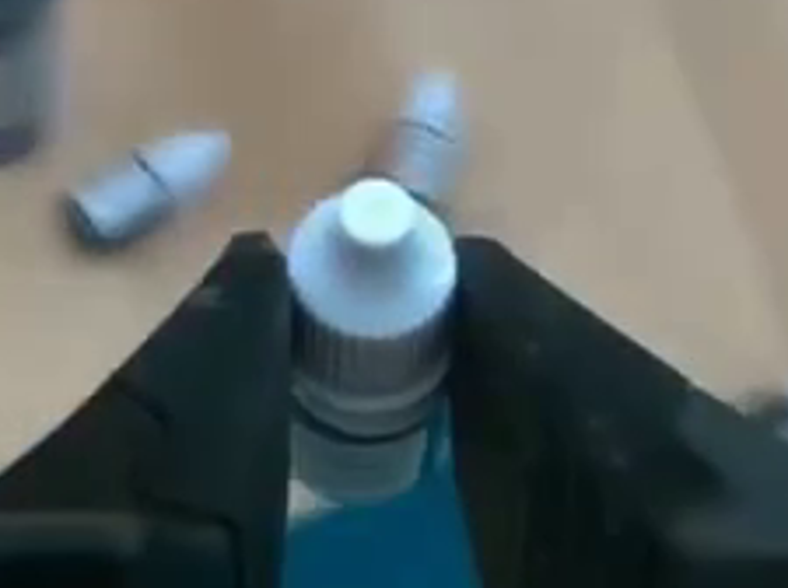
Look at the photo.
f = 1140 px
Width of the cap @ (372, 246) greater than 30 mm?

no

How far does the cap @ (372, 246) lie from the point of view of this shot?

91 mm

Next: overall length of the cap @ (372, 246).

22 mm

